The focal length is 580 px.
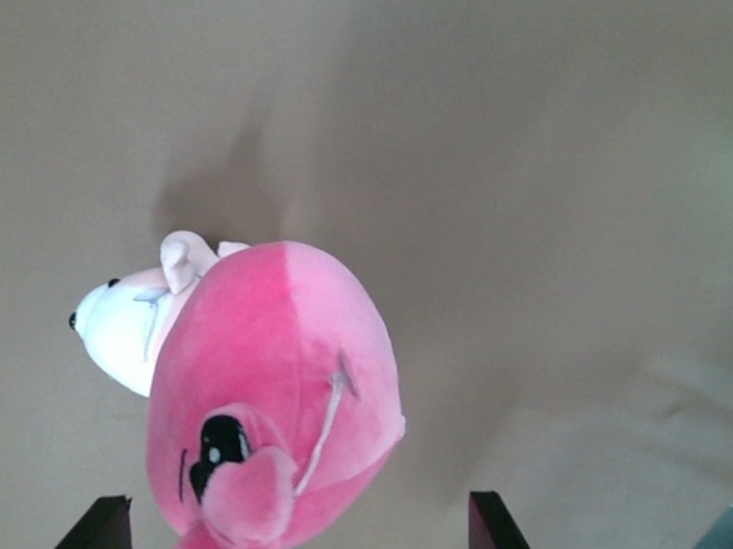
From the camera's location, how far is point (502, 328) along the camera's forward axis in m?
0.64

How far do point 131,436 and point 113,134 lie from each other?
345mm

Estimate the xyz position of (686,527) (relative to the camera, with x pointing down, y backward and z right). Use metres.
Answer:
(0.341, -0.777, 0.429)

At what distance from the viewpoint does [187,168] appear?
21.26 inches

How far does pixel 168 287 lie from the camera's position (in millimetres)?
430

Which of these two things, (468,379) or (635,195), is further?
(468,379)

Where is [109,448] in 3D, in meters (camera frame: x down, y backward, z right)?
(0.205, -0.651, -0.303)

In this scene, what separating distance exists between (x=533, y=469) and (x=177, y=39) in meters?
0.62

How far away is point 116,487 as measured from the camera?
26.54 inches

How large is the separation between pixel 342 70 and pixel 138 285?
0.26m

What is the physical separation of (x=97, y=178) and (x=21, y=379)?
0.825ft

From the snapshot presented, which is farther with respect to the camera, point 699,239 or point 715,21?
point 699,239

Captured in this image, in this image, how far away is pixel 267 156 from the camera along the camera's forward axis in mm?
543

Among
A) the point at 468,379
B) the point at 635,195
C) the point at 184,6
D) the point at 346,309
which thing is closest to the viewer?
the point at 346,309

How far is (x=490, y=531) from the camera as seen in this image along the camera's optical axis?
0.13 m

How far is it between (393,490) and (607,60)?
0.53 m

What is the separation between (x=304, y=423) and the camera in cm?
19.4

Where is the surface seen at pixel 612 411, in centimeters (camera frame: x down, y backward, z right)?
(16.4, -69.2, 29.2)

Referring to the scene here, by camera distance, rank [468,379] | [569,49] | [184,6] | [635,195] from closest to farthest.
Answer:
[184,6] → [569,49] → [635,195] → [468,379]

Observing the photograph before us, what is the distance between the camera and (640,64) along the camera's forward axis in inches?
21.41

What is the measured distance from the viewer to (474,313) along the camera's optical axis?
62.5cm

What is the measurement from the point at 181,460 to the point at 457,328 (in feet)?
1.52

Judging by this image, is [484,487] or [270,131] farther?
[484,487]
